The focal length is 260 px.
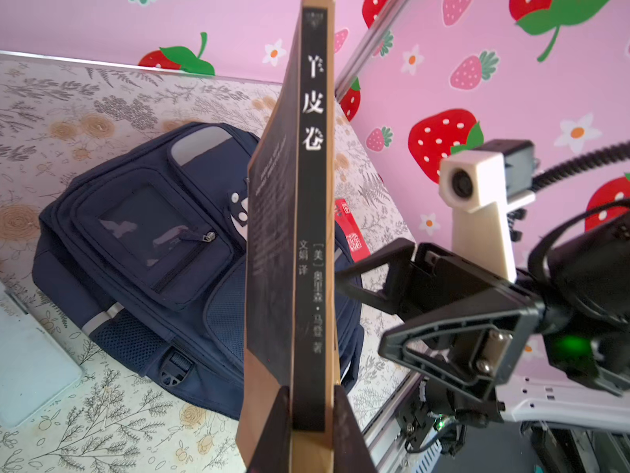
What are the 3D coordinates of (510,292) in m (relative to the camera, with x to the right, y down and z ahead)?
(0.118, 0.032, 0.159)

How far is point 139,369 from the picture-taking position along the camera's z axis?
283 millimetres

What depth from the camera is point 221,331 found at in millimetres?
310

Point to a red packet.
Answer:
(350,233)

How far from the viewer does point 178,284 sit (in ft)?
1.043

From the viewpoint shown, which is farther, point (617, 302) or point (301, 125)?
point (617, 302)

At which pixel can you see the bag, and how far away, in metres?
(141,229), 0.325 metres

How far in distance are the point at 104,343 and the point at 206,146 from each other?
278mm

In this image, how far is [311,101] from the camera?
90 mm

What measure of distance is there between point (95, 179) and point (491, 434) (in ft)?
2.843

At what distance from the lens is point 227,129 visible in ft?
1.480

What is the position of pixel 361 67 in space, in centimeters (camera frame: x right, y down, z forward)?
(13.4, -46.0, 79.1)

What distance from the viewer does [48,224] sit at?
0.279 metres

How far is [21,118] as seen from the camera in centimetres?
35.8

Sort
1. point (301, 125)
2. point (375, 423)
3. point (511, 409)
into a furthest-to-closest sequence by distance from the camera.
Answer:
1. point (375, 423)
2. point (511, 409)
3. point (301, 125)

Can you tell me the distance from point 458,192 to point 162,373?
339 mm

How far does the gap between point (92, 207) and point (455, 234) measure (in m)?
0.381

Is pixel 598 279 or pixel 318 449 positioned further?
pixel 598 279

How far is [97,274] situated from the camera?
291mm
